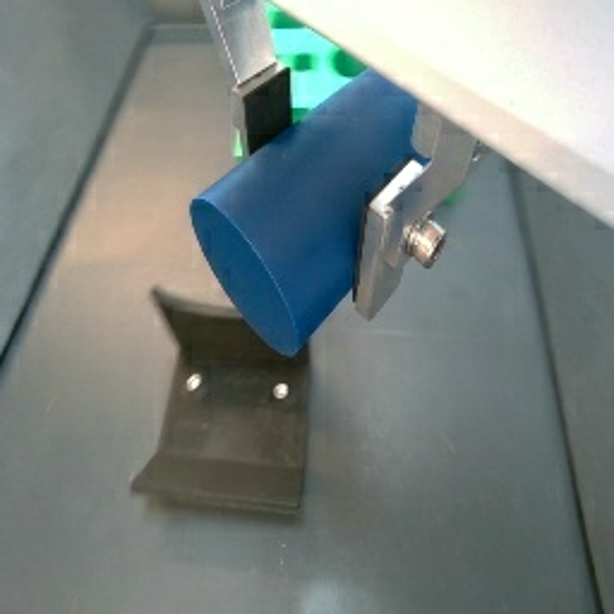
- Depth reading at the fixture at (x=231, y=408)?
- approximately 31.4 cm
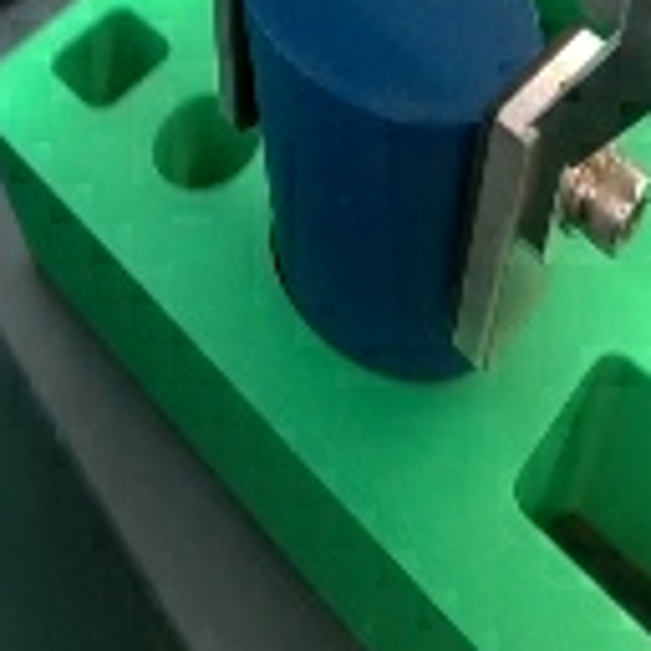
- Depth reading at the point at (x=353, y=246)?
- approximately 13.5 cm
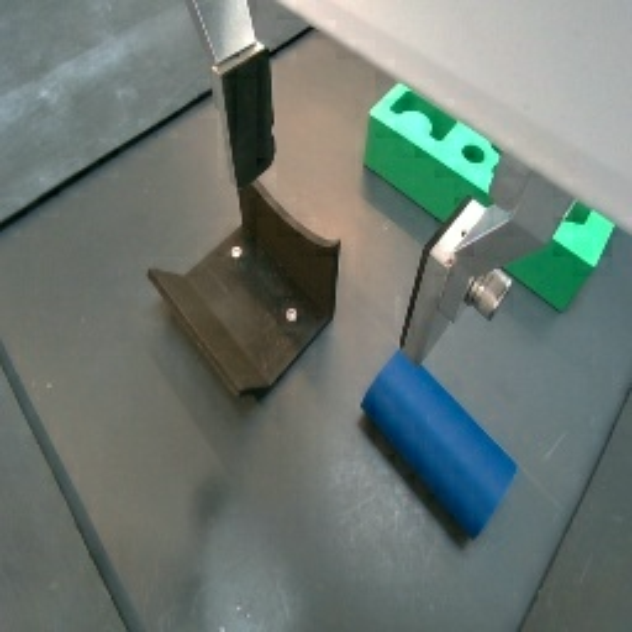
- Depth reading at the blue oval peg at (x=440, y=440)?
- approximately 26.1 cm
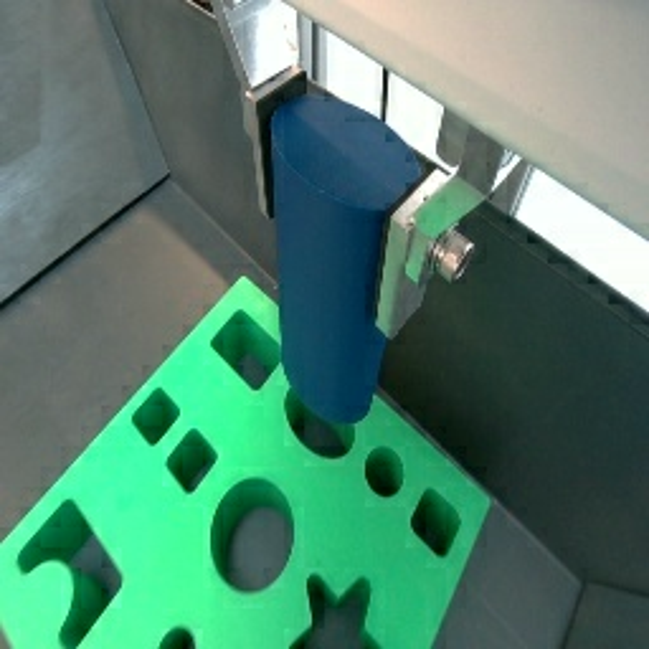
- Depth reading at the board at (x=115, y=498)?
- approximately 25.7 cm
